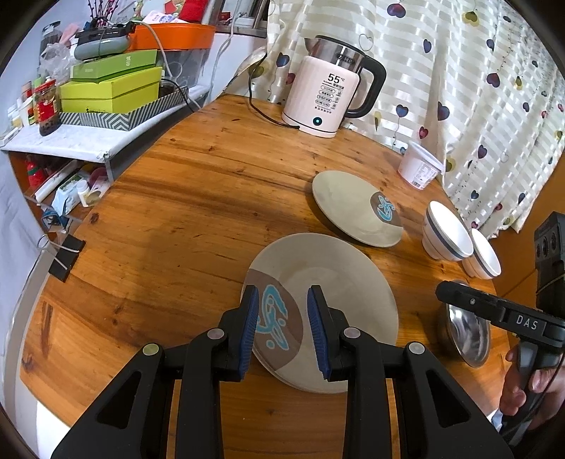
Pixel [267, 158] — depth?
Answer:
roughly 330 mm
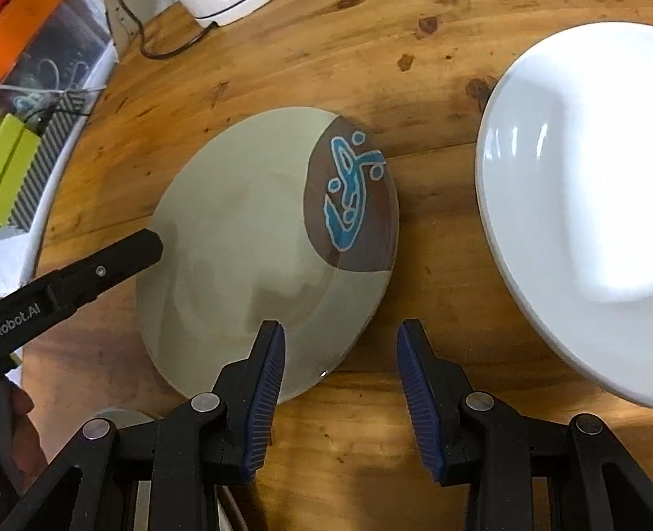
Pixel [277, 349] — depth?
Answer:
roughly 107 mm
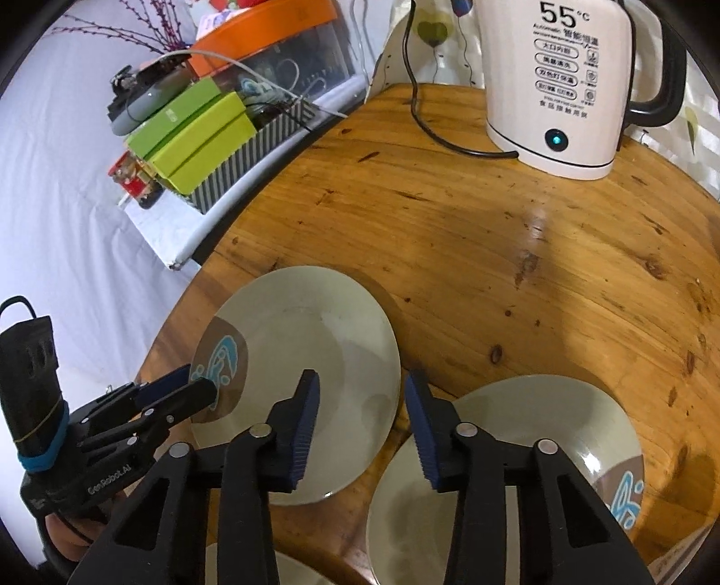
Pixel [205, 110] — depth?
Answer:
roughly 277 mm
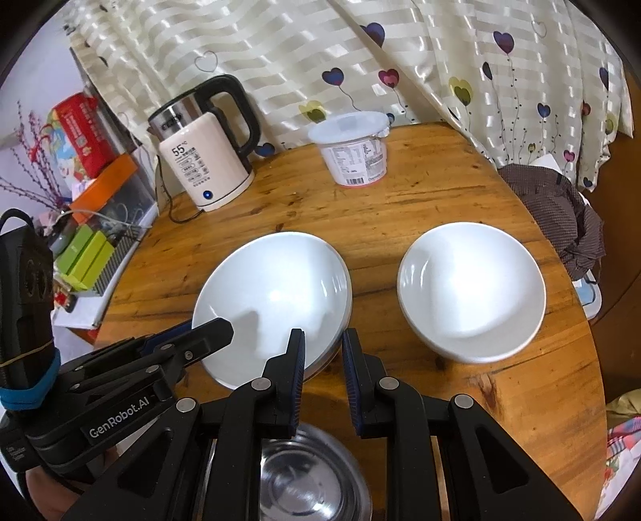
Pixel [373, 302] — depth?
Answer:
roughly 226 mm
